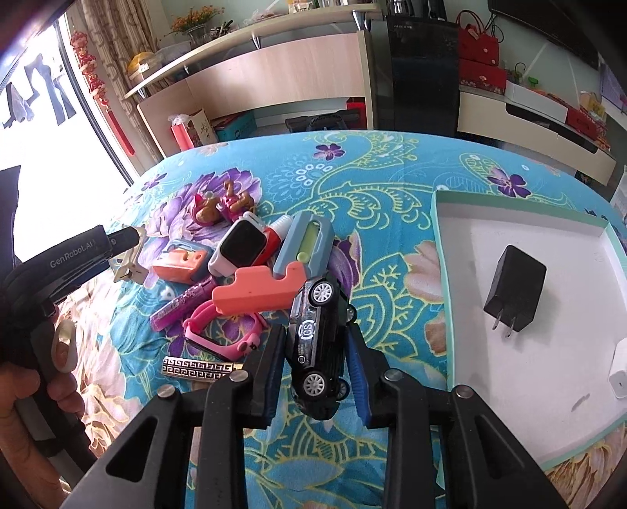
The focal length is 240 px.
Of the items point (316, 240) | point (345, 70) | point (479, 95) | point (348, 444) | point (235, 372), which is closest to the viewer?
point (235, 372)

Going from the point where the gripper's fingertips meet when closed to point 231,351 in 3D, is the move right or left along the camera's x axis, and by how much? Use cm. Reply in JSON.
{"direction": "left", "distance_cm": 5.8}

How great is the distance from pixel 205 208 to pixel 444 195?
0.247 m

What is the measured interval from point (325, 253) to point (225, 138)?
150.9 cm

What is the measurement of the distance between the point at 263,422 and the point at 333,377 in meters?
0.046

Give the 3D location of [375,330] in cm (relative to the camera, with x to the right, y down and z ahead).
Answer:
(4.4, 4.3, 16.2)

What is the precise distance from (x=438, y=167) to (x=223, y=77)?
1534 millimetres

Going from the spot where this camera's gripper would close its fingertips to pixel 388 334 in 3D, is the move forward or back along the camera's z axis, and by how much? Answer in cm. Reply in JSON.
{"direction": "forward", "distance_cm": 2.9}

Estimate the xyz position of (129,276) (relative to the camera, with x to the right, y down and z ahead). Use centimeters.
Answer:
(-16.7, 0.7, 17.2)

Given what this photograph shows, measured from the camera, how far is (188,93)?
1.136 meters

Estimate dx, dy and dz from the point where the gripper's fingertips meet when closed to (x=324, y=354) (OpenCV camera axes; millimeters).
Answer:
(4, 2, -26)

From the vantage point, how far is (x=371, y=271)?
7.52 inches

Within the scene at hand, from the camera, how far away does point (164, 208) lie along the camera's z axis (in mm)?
317

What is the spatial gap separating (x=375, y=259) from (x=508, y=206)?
154 mm

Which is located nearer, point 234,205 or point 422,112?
point 234,205

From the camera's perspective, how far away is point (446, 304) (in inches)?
5.61

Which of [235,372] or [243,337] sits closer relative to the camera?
[235,372]

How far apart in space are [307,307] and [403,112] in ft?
3.972

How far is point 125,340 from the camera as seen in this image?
0.189m

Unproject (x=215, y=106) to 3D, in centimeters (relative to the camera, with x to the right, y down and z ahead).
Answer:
(-66.4, -111.3, 126.8)

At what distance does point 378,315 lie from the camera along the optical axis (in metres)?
0.168

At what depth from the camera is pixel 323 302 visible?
0.370ft

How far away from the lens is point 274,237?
0.706ft

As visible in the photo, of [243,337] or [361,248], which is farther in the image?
[361,248]

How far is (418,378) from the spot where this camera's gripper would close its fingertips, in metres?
0.077

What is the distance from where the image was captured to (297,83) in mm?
1073

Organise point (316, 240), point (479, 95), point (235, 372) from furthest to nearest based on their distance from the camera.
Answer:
point (479, 95)
point (316, 240)
point (235, 372)
